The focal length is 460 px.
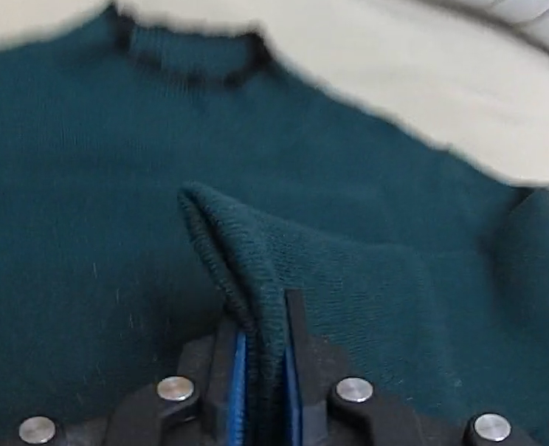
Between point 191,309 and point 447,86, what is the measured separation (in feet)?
1.068

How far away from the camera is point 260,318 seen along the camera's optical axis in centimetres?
11.0

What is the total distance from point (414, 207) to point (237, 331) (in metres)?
0.188

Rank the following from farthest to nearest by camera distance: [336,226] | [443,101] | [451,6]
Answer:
[451,6]
[443,101]
[336,226]

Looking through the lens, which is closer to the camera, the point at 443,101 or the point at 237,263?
the point at 237,263

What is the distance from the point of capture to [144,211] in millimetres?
177

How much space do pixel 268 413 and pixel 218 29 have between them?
0.729ft

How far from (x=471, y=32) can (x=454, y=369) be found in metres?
0.446

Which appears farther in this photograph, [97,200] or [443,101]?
[443,101]

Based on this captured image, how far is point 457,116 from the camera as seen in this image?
1.184ft

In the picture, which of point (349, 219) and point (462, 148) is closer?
point (349, 219)

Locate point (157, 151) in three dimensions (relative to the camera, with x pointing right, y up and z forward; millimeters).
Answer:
(-52, 32, 195)

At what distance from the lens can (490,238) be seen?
27.8 cm

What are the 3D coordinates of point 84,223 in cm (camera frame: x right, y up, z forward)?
(-7.2, -0.1, 16.1)

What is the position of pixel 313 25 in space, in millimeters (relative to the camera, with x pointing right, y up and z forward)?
(31, 148, 316)

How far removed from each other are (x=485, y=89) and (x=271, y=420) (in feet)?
1.418

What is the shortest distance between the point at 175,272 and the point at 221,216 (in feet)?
0.180

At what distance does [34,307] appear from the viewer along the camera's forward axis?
5.41 inches

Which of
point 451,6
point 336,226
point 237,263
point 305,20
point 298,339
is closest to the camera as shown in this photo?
point 298,339

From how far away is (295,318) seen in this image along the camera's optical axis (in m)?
0.107

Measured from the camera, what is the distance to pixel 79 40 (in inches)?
7.73

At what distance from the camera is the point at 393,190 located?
10.33 inches

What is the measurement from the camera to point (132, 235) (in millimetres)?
169
